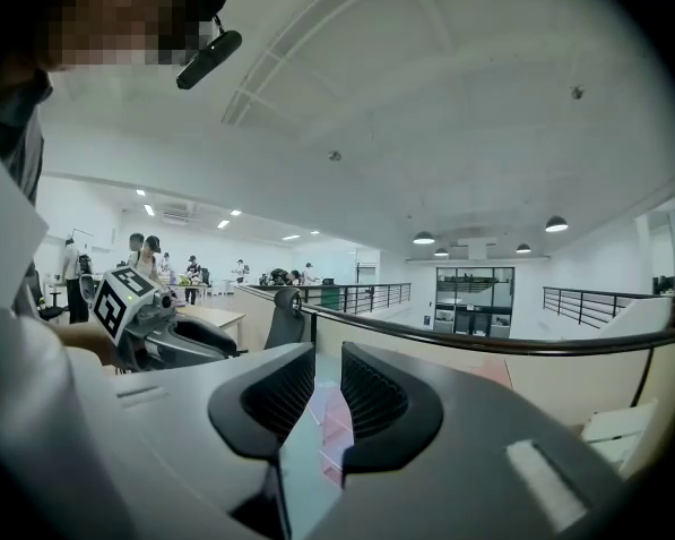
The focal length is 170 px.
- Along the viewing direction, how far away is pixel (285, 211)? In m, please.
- 2.78 m
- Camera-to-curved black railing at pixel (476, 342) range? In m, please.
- 0.59 m
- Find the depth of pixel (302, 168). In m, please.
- 2.75 m
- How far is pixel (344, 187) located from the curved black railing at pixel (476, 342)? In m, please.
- 3.51 m
